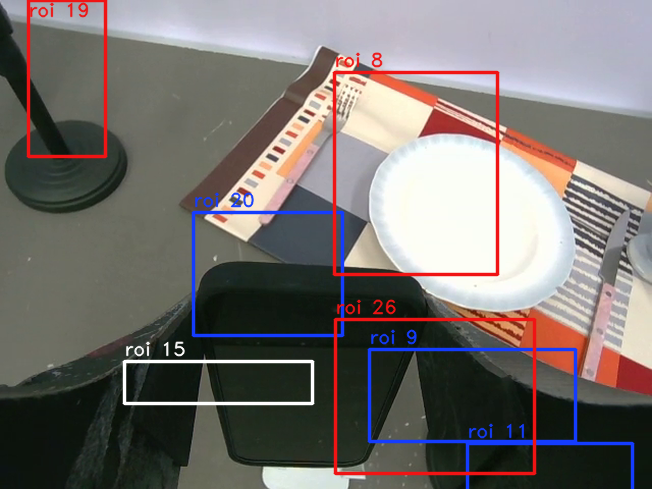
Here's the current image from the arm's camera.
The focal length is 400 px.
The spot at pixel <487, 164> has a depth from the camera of 44.1 cm.
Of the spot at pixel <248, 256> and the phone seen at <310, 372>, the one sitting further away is the spot at pixel <248, 256>.
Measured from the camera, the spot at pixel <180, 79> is 49.7 cm away.
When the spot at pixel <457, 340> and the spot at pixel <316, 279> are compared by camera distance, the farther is the spot at pixel <316, 279>.
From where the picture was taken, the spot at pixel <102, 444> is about 7.0 cm away.
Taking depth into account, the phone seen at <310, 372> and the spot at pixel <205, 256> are 26.6 cm apart.
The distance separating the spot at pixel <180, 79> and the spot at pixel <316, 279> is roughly 47.1 cm.
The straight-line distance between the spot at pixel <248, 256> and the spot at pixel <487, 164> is 27.9 cm.
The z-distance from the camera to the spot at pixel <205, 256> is 38.6 cm.
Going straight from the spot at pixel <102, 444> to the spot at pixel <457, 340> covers 7.9 cm.
